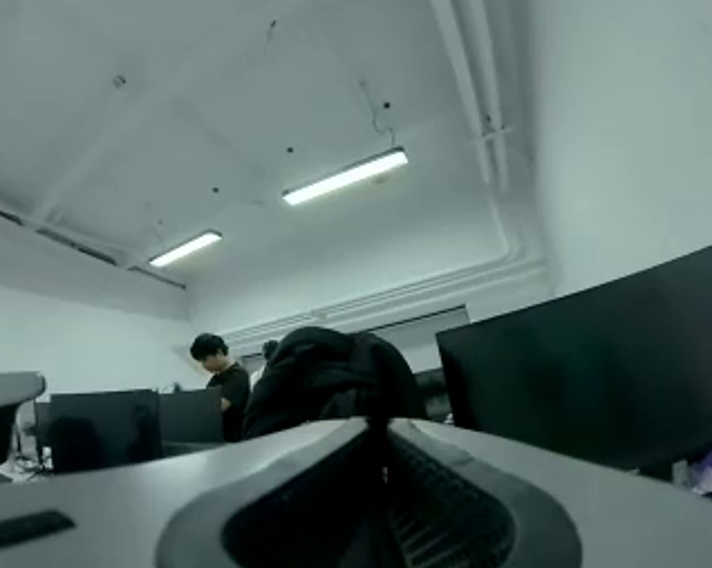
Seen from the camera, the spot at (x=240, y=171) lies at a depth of 330.8 cm.
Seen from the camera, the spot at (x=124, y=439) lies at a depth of 107.2 cm.
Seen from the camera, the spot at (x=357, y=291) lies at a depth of 395.7 cm.
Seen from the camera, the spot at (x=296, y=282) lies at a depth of 440.1 cm.
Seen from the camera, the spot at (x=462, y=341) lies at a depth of 68.0 cm.
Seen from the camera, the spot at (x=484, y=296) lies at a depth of 343.5 cm.
